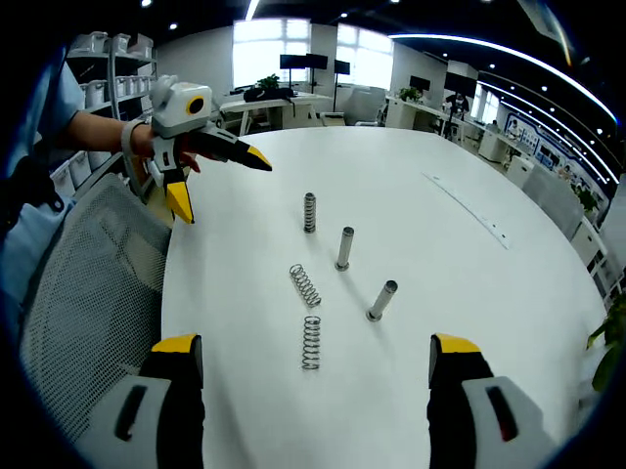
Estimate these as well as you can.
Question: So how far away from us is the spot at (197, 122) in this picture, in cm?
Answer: The spot at (197, 122) sits about 20.7 centimeters away.

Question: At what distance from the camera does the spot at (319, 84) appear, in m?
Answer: 3.663 meters.

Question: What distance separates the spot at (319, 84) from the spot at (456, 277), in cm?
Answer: Straight line: 497.0 centimeters.

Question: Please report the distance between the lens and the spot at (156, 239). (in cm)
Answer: 27.0 centimeters, roughly.

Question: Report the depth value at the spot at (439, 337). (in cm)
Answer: It's about 9.1 centimeters away.

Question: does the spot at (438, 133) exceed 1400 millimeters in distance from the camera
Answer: yep

